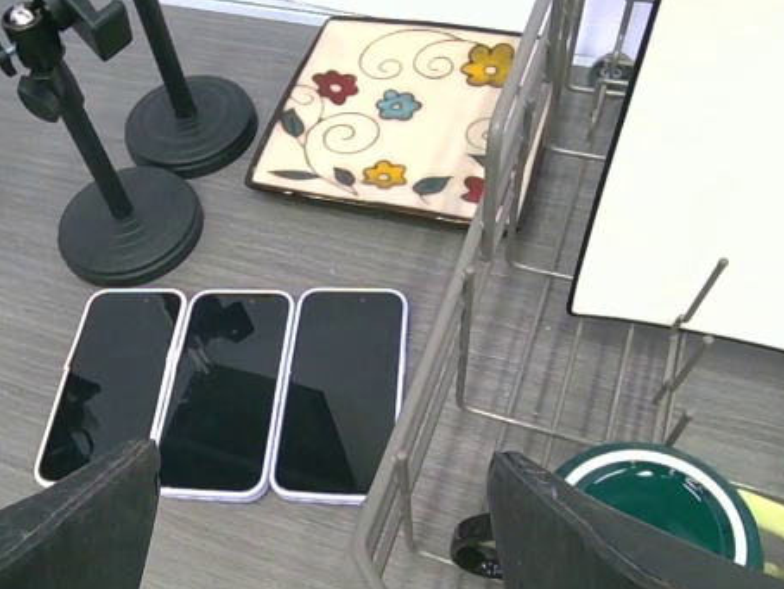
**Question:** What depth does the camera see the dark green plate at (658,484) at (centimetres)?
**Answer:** 25.8 centimetres

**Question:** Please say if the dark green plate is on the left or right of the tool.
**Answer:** right

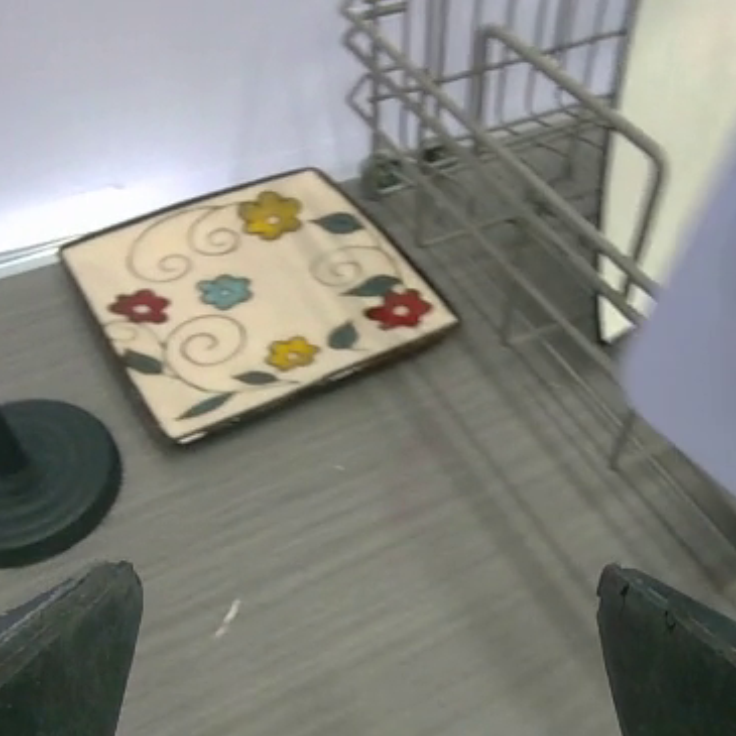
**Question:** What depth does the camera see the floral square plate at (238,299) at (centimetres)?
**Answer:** 54.0 centimetres

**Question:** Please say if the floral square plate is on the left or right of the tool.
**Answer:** left

